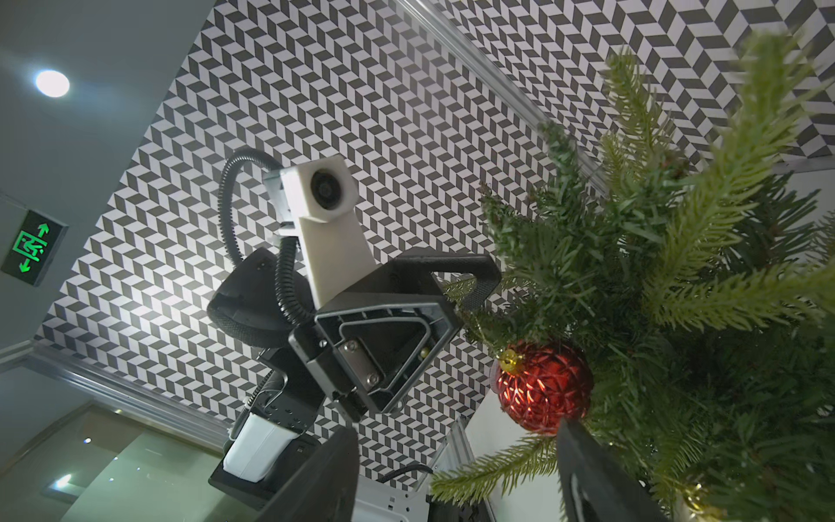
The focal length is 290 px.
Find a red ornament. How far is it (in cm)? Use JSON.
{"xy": [543, 377], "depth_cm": 14.9}
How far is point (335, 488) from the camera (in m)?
0.079
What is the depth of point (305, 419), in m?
0.270
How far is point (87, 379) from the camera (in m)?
0.635
